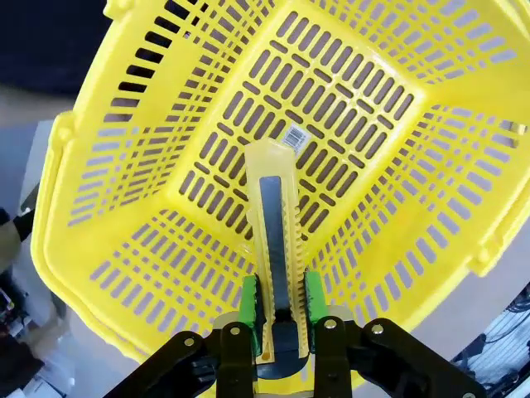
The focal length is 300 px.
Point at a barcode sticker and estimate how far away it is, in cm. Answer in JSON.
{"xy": [296, 137], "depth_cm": 31.3}
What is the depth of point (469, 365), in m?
0.560
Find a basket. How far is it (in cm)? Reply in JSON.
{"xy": [396, 99], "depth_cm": 29.0}
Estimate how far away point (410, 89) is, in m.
0.280
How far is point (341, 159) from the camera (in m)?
0.315
